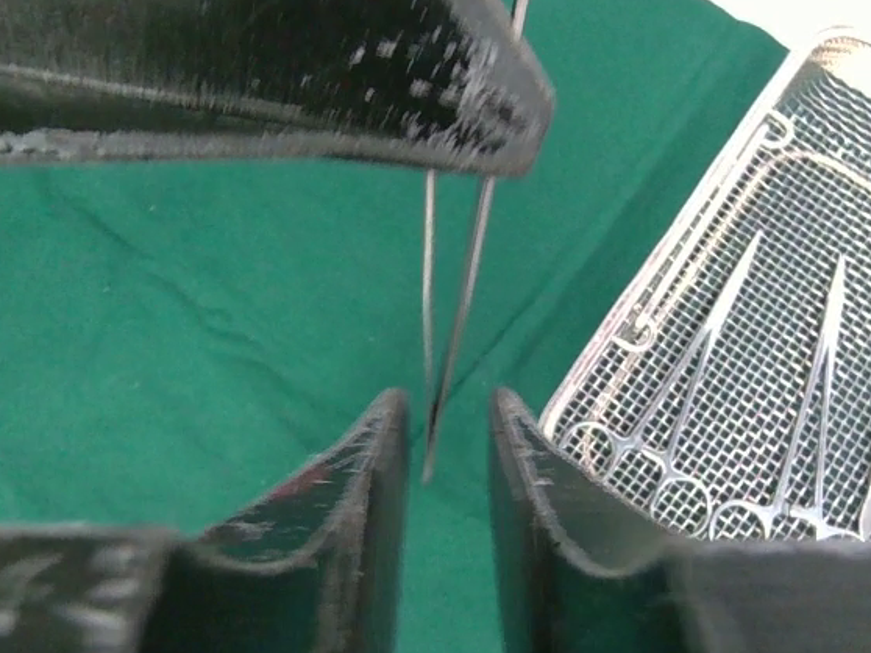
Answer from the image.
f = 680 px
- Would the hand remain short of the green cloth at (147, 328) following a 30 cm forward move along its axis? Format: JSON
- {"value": false}
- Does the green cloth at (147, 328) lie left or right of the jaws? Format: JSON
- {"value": "left"}
